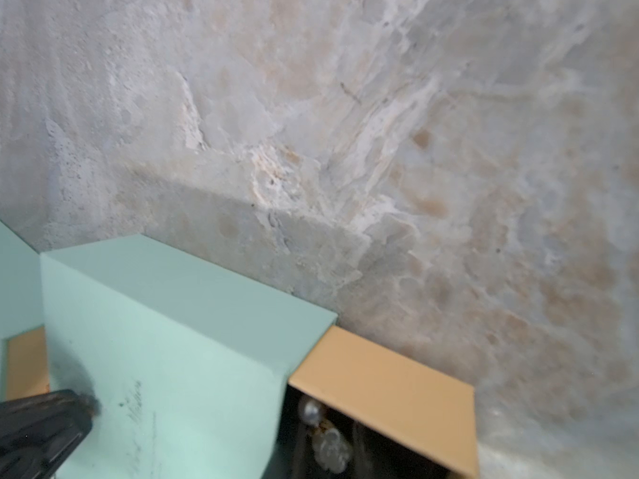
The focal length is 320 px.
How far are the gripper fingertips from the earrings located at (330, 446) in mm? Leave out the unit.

7

